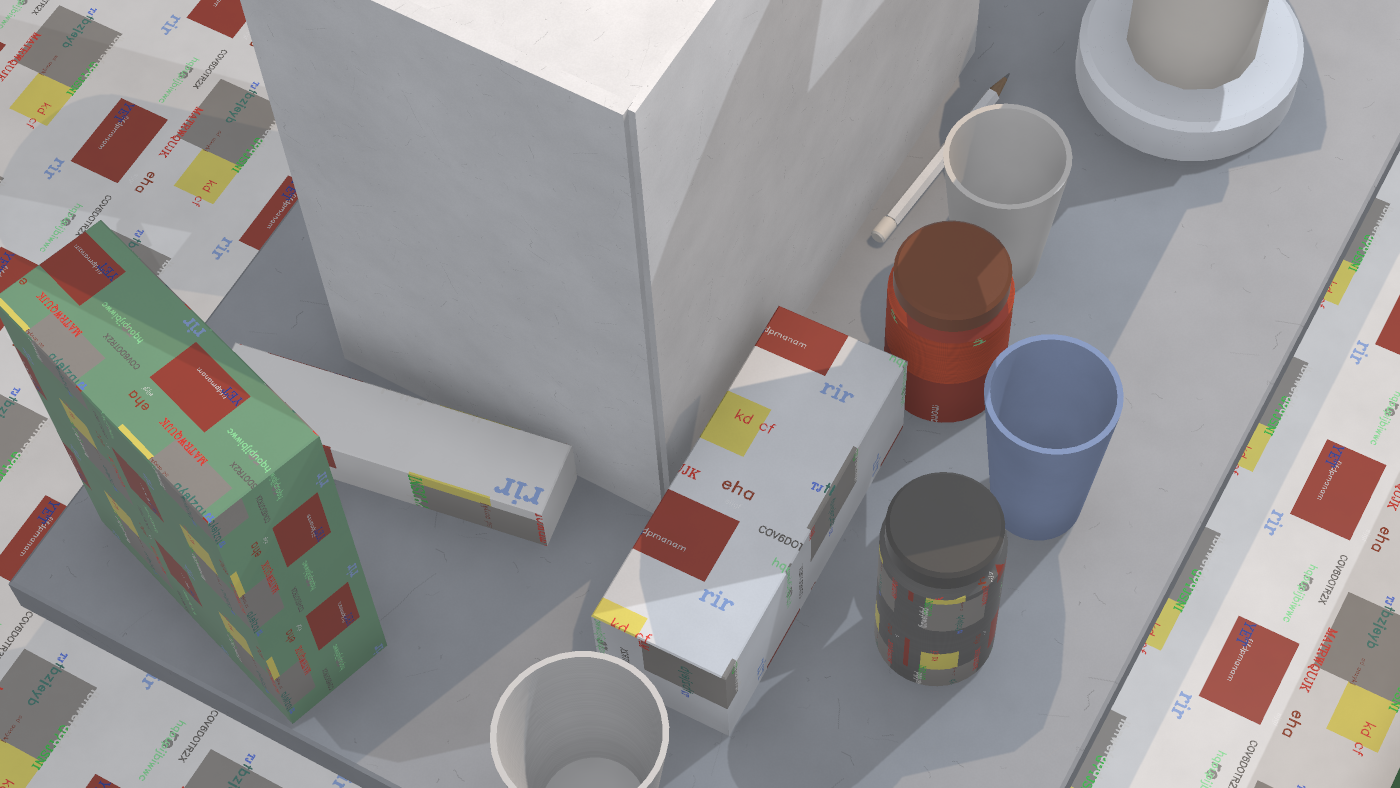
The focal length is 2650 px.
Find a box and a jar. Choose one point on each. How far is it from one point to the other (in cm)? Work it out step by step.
Box: pixel (197, 468), depth ≈ 114.1 cm
Jar: pixel (939, 578), depth ≈ 121.0 cm
Difference in the image plane ≈ 33.0 cm
Depth difference = 121.0 - 114.1 = 6.9 cm
Straight-line distance = sqrt(difference in the image plane^2 + depth difference^2) = sqrt(33.0^2 + 6.9^2) = 33.7 cm
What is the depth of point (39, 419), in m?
2.258
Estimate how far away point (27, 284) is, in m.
1.191
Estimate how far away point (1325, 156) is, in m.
1.466
